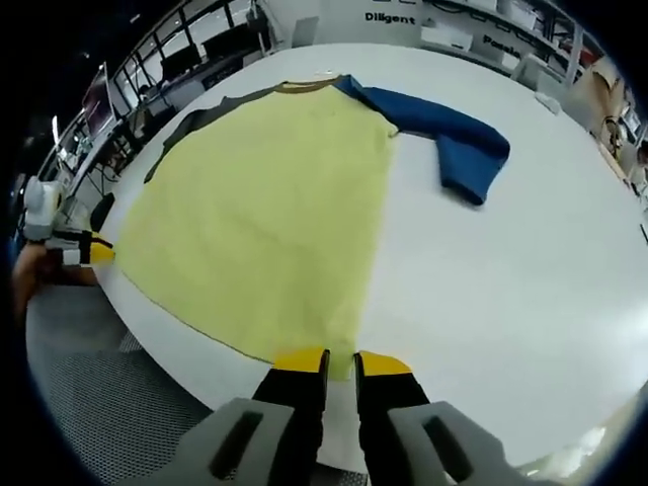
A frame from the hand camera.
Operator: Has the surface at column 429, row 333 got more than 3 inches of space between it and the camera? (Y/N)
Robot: Y
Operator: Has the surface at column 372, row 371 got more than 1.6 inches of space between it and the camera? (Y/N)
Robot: Y
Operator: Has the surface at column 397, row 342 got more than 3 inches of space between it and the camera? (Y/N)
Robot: Y
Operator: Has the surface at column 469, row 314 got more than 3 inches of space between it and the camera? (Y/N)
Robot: Y
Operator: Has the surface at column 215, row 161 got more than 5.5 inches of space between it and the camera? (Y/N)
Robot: Y
